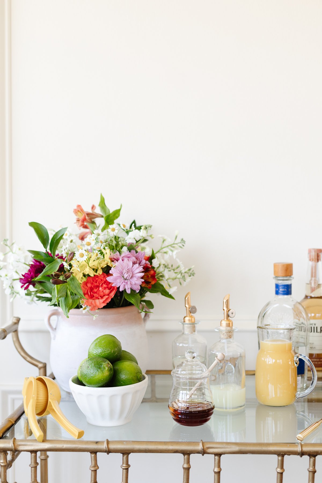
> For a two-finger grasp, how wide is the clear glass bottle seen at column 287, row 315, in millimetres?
Probably around 93 millimetres.
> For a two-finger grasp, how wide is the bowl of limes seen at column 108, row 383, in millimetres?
Probably around 126 millimetres.
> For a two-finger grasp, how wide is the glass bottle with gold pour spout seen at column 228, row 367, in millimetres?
Probably around 61 millimetres.
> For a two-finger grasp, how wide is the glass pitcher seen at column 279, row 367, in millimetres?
Probably around 99 millimetres.
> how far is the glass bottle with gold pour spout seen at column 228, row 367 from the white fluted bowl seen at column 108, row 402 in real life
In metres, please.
~0.224 metres
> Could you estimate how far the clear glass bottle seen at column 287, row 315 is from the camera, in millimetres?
Roughly 1217 millimetres.
